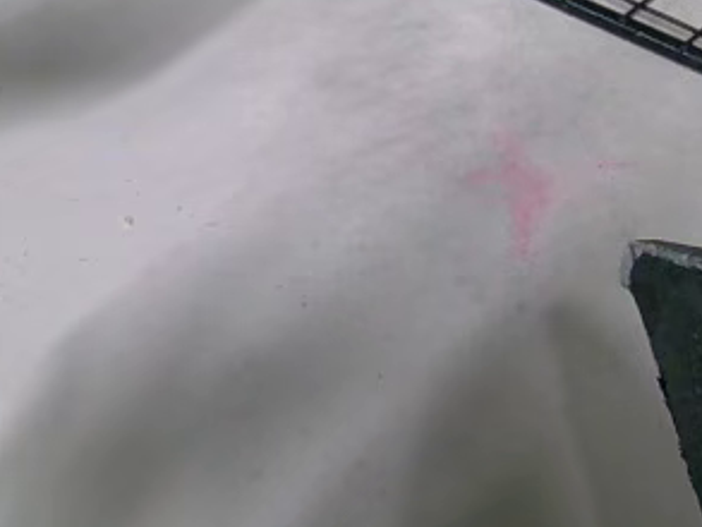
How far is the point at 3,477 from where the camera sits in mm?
131

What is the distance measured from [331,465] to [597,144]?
7.0 cm

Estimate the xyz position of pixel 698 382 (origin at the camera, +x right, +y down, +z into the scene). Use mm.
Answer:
(33, 11, 95)

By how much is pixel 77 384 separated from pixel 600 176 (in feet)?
0.29

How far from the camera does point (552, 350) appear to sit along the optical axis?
137mm

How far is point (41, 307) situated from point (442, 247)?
6.5 cm

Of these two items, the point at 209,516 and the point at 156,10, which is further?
the point at 156,10

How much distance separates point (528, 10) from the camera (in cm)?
18.4

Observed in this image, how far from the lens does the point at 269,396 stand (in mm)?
136

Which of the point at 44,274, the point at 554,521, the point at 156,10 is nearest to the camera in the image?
the point at 554,521

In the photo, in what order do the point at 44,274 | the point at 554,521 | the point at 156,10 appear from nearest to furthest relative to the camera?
the point at 554,521
the point at 44,274
the point at 156,10

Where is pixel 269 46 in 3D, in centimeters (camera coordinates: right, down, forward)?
(-1.6, -4.3, 18.5)

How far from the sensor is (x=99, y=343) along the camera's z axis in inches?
5.69

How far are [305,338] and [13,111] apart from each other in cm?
8.2

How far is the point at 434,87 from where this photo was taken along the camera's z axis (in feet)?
0.57

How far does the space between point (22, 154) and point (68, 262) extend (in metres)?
0.03

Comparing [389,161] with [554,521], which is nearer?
[554,521]

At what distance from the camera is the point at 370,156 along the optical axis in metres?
0.16

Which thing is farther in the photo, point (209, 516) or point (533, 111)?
point (533, 111)

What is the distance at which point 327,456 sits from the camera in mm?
130

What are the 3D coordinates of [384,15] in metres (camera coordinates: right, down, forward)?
(0.006, -0.049, 0.187)

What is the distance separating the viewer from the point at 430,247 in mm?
151

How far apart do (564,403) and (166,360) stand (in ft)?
0.19
